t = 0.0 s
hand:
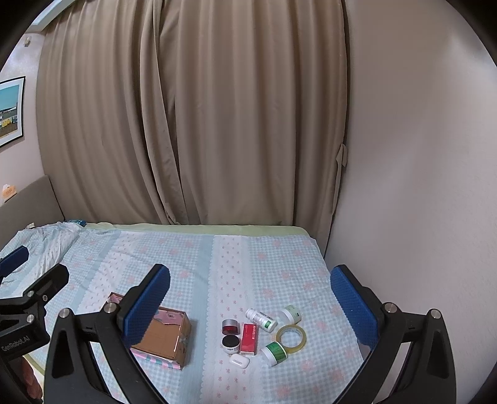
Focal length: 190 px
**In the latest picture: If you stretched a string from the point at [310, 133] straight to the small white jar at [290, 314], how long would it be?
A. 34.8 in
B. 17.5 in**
A

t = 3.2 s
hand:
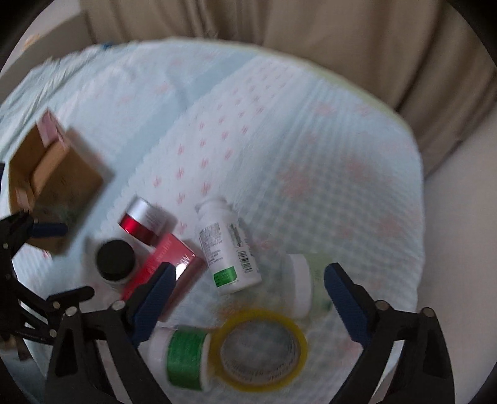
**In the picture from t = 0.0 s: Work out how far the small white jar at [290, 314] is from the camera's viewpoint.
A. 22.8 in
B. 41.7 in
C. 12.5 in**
A

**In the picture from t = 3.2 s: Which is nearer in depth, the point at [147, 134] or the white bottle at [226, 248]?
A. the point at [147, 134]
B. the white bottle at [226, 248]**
B

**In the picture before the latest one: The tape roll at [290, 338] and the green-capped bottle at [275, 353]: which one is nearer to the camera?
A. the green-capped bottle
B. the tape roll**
A

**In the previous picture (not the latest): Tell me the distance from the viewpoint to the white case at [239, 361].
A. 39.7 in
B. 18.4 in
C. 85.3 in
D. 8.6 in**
B

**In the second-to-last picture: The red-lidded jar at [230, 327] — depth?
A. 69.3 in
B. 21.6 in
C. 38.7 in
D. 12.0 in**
B

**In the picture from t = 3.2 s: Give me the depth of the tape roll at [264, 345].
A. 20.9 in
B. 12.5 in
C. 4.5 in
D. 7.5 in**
D

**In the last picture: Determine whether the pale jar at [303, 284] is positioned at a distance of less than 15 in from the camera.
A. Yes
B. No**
A

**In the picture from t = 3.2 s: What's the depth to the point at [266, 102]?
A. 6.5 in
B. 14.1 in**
B

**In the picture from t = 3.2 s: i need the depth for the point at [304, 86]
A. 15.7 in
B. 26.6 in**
A

